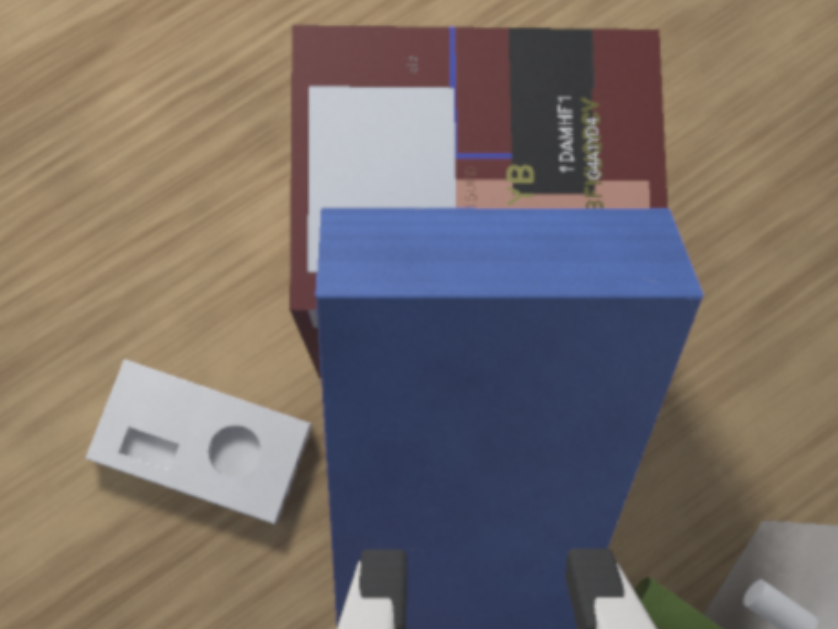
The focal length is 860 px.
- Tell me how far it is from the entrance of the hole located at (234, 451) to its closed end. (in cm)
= 0.7
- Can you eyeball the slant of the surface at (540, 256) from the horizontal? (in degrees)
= 35
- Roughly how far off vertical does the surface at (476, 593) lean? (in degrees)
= 35
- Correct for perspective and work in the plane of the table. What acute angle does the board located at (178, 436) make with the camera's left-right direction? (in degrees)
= 19
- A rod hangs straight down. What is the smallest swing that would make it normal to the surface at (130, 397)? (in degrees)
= 0
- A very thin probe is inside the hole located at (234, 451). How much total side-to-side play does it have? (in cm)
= 2.2
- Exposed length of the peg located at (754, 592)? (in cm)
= 2.2
